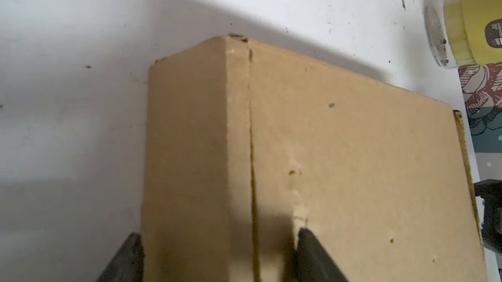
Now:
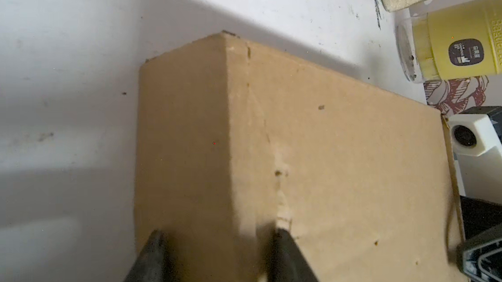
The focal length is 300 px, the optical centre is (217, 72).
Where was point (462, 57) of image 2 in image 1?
[501, 38]
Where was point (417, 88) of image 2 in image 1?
[451, 75]
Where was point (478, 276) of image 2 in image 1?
moved
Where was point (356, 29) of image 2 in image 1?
[376, 8]
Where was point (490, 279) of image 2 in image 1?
moved
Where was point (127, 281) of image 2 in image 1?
on the gripper
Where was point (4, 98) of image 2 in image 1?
out of view
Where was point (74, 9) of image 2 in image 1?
out of view
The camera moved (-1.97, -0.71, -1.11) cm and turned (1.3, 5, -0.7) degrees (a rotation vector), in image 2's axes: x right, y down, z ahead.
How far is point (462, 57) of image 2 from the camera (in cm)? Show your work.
In image 1: (501, 38)
Lens distortion: small
Corrected for the turn = (501, 38) rotated by (-1.3, -5, 0.7) degrees = (455, 50)
Shift in x = 455 - 462 = -7 px, too small to triangulate
Estimated depth ≈ 44.7 cm
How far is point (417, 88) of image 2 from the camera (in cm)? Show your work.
In image 1: (451, 75)
Lens distortion: small
Corrected for the turn = (451, 75) rotated by (-1.3, -5, 0.7) degrees = (412, 84)
Shift in x = 412 - 417 = -5 px, too small to triangulate
Estimated depth ≈ 58.6 cm
